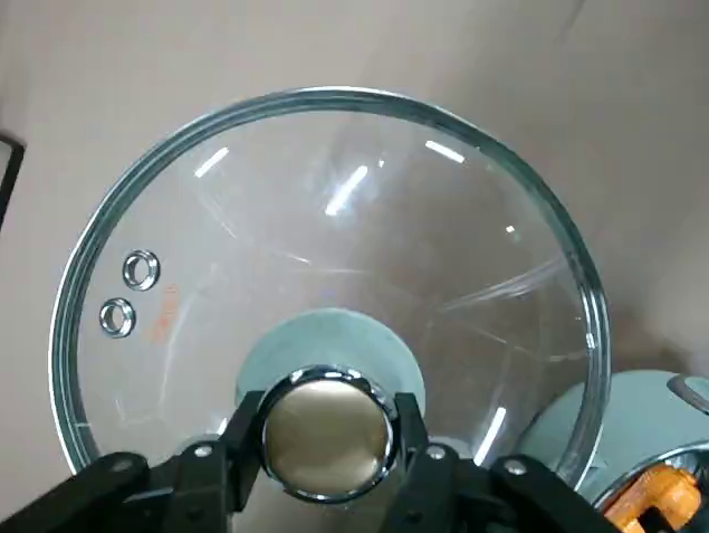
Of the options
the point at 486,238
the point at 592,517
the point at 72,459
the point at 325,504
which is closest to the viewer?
the point at 592,517

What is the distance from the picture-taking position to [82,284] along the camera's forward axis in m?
0.180

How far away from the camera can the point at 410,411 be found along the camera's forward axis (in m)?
0.129

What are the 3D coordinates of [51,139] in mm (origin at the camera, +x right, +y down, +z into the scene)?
(-294, -124, 419)

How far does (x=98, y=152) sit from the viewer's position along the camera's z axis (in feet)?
1.382

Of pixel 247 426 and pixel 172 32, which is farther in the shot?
pixel 172 32

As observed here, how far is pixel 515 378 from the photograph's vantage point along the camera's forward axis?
15.99 inches

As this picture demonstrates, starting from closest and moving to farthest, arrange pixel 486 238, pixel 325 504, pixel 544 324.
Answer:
1. pixel 325 504
2. pixel 486 238
3. pixel 544 324

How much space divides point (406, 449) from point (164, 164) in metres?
0.145

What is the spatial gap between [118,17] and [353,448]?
17.66 inches

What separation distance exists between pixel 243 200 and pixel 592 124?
0.359 meters

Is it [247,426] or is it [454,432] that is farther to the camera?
[454,432]

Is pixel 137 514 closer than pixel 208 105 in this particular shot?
Yes

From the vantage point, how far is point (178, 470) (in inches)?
3.89

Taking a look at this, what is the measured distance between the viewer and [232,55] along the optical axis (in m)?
0.403

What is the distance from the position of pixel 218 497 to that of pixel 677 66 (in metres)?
0.510

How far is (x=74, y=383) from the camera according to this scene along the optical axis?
0.598 feet

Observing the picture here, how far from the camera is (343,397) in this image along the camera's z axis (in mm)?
122

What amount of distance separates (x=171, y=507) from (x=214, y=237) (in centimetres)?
15.7

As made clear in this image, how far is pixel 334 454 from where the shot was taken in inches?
4.76

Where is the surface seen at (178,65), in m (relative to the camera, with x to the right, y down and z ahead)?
(-0.165, -0.188, 0.405)

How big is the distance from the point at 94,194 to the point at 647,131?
0.542 meters

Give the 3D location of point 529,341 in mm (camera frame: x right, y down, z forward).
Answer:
(162, 69, 398)
